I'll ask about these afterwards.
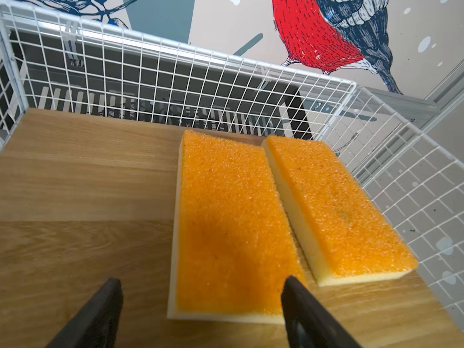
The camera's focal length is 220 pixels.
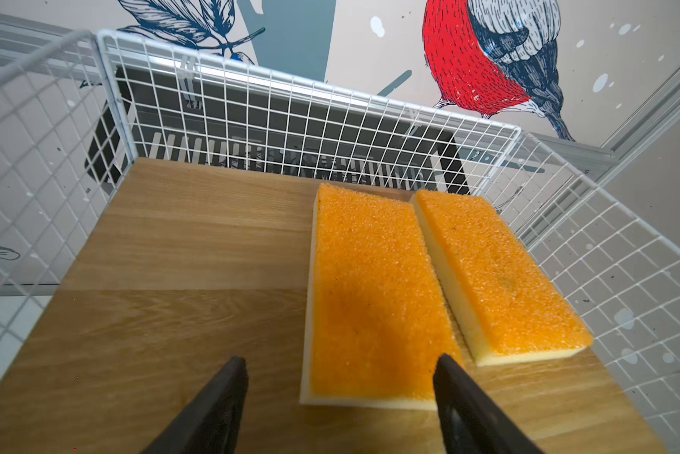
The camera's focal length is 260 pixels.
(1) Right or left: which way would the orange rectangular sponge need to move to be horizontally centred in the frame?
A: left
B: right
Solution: A: left
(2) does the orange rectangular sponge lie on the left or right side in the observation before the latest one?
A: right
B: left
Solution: A: right
